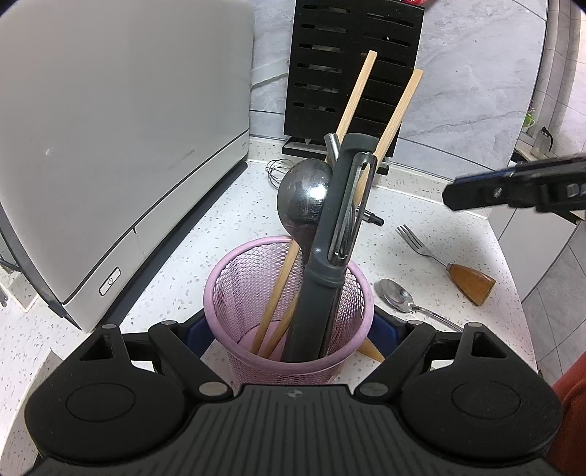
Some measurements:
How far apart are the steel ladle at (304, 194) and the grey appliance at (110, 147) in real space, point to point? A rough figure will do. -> I'd say 14 cm.
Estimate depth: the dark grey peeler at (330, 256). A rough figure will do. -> Maybe 13 cm.
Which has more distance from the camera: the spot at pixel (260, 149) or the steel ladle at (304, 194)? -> The spot at pixel (260, 149) is farther.
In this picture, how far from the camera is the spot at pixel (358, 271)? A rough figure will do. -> Maybe 15 cm.
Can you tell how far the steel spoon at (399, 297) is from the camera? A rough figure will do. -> It's roughly 25 cm from the lens.
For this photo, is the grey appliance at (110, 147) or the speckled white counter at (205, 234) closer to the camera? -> The grey appliance, it seems.
